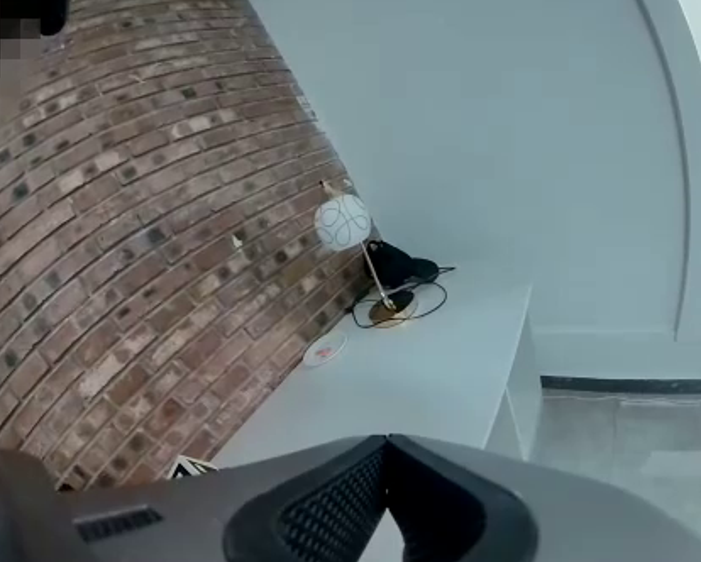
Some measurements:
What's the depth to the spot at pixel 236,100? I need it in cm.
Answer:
73.7 centimetres
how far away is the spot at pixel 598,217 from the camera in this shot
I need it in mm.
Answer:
529 millimetres
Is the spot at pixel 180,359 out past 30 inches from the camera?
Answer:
no
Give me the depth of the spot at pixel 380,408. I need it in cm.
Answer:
44.3 centimetres
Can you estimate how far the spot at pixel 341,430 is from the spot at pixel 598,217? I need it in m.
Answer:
0.869 metres
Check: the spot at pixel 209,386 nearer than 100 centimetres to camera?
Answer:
yes
